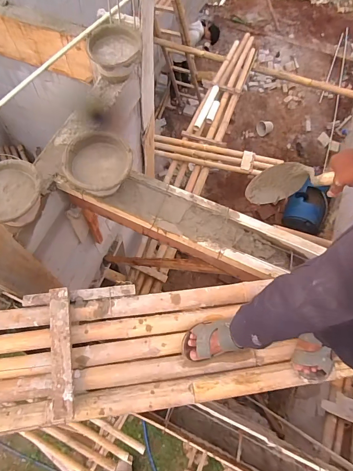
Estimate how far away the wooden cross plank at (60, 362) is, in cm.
94.6
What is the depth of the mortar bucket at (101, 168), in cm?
123.6
